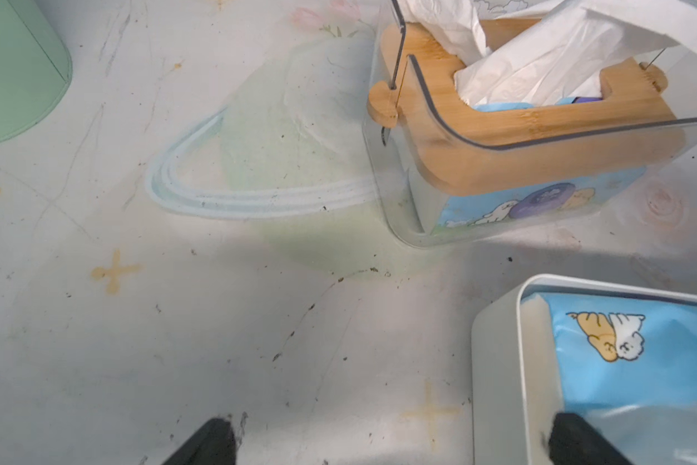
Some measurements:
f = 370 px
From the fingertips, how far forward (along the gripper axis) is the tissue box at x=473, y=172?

0.097 m

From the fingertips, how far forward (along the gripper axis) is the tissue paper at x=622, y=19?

0.119 m

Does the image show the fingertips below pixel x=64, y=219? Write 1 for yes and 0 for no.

1

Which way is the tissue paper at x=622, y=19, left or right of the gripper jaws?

Right

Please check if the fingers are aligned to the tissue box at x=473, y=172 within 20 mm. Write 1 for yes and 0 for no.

0

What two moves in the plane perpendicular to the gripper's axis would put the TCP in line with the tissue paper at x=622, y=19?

Right by 0.101 m, up by 0.083 m

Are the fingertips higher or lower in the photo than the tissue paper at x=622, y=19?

Lower

